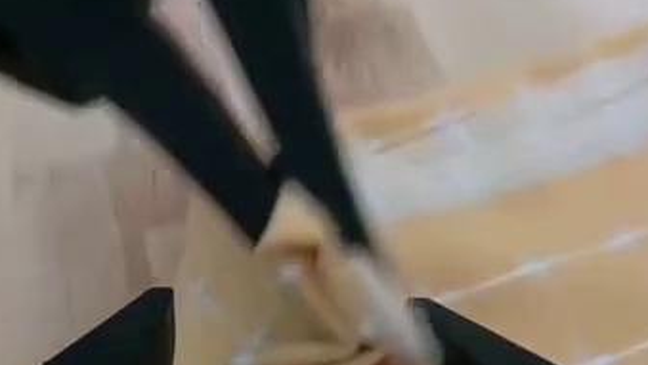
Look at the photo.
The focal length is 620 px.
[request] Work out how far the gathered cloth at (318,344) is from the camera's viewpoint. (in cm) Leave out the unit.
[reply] 9.1
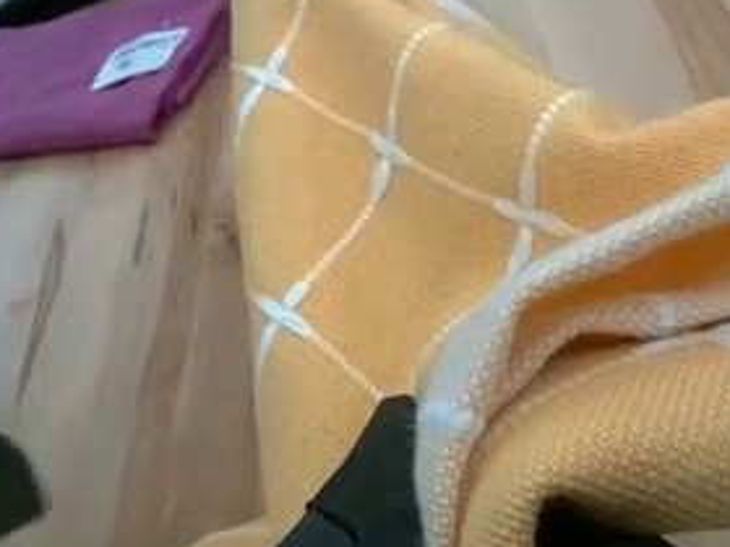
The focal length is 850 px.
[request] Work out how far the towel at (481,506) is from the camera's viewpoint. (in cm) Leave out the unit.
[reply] 7.5
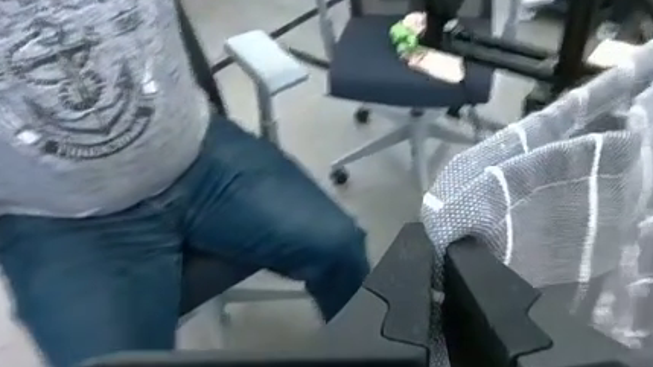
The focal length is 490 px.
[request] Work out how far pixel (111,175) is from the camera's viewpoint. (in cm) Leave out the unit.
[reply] 79.1
